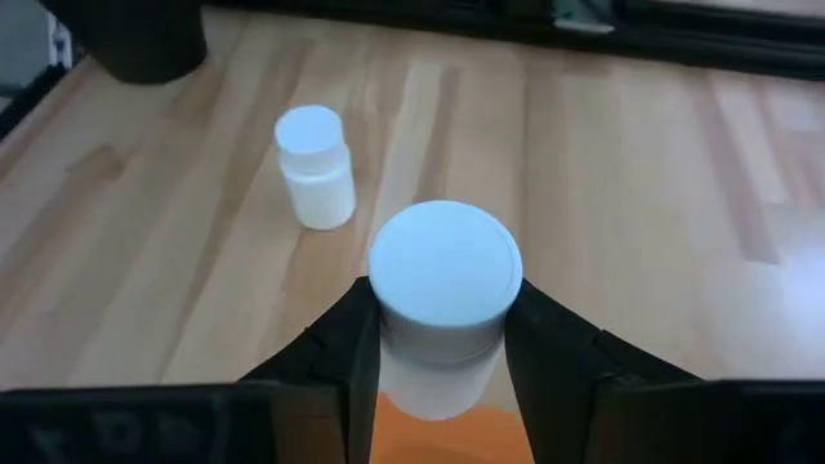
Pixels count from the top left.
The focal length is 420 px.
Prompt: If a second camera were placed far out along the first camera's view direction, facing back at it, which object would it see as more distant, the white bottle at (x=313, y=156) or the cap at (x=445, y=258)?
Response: The cap

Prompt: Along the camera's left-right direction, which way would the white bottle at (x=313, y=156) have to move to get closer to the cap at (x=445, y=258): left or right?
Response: Right

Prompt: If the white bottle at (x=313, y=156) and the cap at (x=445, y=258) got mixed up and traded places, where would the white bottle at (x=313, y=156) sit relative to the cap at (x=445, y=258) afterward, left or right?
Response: Right

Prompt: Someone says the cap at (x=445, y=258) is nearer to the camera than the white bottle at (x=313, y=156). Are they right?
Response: Yes

